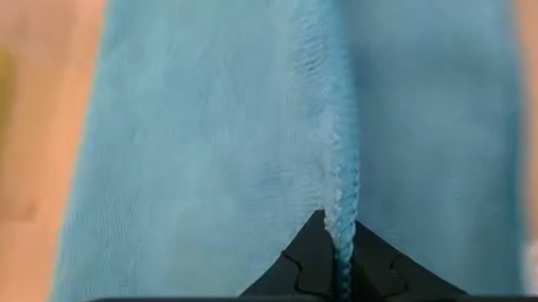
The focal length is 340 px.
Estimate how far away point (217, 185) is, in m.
0.151
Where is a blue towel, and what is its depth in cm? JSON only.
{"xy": [247, 59], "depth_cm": 16.2}
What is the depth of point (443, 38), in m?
0.138
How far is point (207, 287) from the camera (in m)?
0.140
